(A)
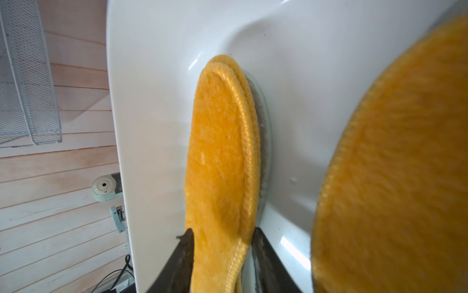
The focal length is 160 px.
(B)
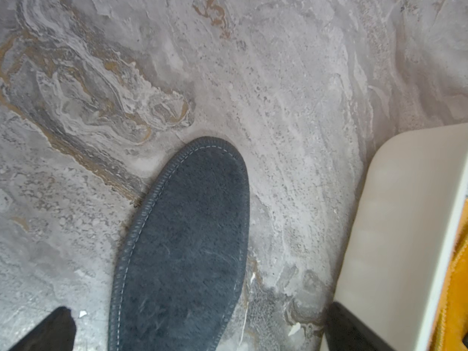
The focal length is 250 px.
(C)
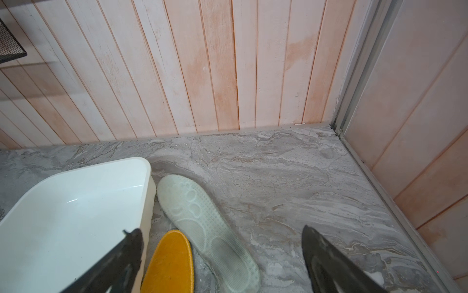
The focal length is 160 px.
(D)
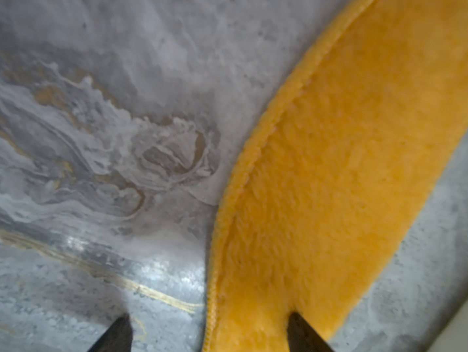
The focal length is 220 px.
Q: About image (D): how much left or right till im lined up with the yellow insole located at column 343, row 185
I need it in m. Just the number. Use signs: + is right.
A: +0.048
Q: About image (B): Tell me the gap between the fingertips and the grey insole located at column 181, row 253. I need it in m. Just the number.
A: 0.059
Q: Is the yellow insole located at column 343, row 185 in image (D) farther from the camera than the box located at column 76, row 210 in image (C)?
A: no
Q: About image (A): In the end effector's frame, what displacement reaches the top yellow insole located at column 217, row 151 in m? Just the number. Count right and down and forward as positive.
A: (-0.005, -0.038, +0.027)
